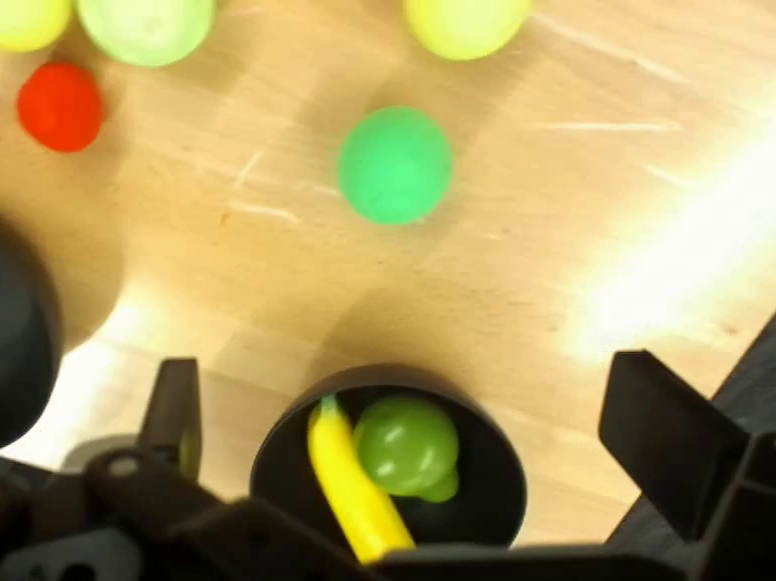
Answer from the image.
Jaw opening for the green ball?
6.1cm, roughly.
Let me know the depth of the green ball.
About 37.8cm.
Estimate the real-world distance between the banana @ (x=348, y=484) and the plain red fruit @ (x=60, y=106).
The distance is about 27.2cm.
Estimate depth: the green pear-shaped fruit @ (x=409, y=448).
Approximately 44.5cm.
